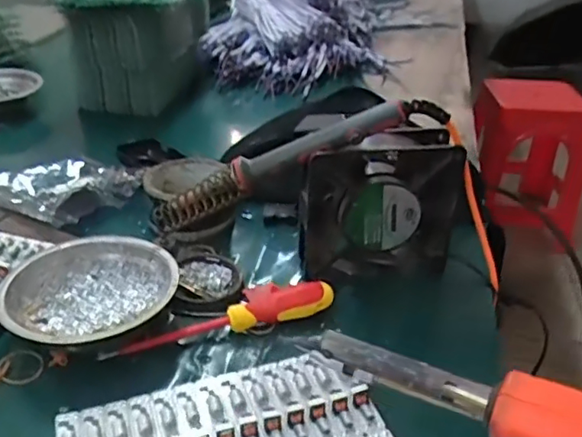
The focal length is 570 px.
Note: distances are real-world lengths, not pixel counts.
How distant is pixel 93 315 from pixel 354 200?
21.6 cm

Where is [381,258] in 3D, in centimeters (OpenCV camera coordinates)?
(7.7, 3.5, 49.5)

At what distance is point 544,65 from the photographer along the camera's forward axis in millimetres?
2055

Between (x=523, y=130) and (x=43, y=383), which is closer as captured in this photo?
(x=43, y=383)

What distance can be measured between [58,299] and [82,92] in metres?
0.490

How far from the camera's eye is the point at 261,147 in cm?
71.6

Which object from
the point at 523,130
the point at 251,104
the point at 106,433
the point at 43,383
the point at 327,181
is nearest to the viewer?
the point at 106,433

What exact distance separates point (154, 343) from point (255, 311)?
0.256ft

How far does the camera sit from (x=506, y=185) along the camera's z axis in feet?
6.044

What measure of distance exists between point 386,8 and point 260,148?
2.057 feet

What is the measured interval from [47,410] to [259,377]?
0.140 metres

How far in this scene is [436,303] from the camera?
1.591ft

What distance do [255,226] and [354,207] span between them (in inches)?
8.14

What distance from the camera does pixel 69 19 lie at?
0.792 metres

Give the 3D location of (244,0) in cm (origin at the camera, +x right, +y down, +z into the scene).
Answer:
(-9.7, -44.6, 118.9)

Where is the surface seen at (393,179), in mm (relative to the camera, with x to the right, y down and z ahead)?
(79, -30, 448)

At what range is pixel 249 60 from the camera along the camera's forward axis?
3.328 feet

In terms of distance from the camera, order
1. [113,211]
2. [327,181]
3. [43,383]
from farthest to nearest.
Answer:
[113,211], [327,181], [43,383]

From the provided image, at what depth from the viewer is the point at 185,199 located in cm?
47.1

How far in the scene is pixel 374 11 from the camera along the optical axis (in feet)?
3.885

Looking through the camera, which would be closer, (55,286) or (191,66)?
(55,286)

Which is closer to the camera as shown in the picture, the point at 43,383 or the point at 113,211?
the point at 43,383

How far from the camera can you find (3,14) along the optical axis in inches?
40.97
